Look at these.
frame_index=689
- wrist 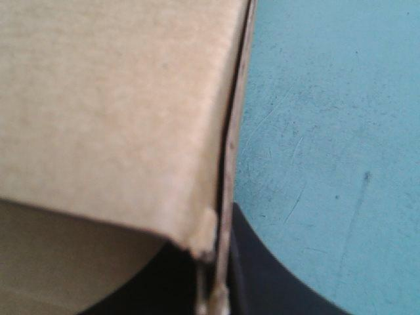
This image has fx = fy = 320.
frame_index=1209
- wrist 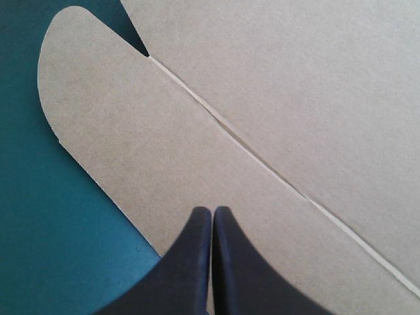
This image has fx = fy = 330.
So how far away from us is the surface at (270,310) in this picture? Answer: 6.3cm
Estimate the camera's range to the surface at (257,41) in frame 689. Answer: 38.0cm
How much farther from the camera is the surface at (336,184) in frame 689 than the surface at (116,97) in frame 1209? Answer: 4.7cm
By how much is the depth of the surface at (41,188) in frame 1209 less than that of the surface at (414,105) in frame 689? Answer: 9.4cm
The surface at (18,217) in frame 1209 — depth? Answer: 24.4cm
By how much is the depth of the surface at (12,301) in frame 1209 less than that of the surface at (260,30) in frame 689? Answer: 16.5cm
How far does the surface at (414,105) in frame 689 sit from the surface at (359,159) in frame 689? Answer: 9.0cm
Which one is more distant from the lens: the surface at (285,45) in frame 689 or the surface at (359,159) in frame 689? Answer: the surface at (285,45) in frame 689
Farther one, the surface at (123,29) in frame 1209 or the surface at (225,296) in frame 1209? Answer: the surface at (123,29) in frame 1209
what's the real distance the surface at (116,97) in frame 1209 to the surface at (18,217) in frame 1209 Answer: 11.5cm
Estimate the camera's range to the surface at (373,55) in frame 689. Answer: 36.9cm
